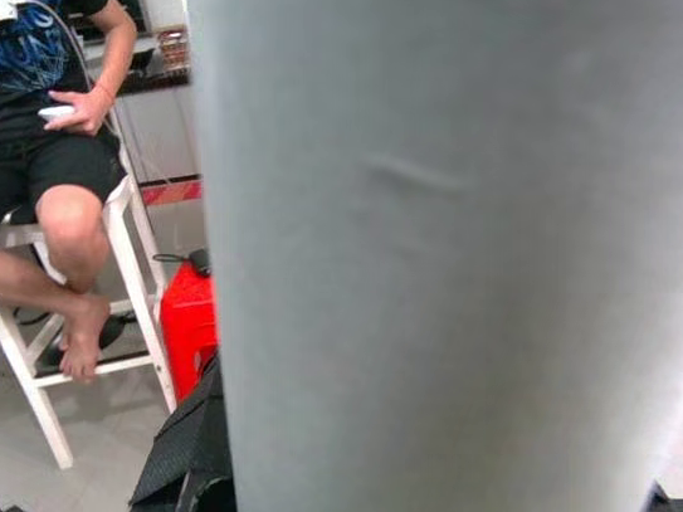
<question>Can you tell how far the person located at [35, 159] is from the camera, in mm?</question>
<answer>1068 millimetres</answer>
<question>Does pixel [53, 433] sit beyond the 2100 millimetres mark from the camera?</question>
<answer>nope</answer>
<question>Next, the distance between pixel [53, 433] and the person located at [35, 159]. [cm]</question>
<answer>64.9 centimetres</answer>
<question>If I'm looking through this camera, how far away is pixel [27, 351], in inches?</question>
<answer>45.2 inches</answer>
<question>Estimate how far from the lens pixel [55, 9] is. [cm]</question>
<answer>104.6 centimetres</answer>
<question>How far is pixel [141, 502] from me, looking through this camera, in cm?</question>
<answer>6.1 centimetres</answer>
